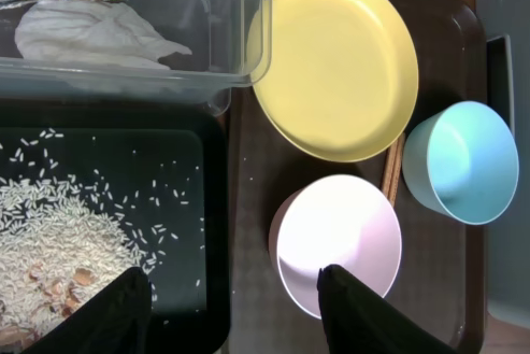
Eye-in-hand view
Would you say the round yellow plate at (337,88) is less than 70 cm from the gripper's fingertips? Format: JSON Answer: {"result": true}
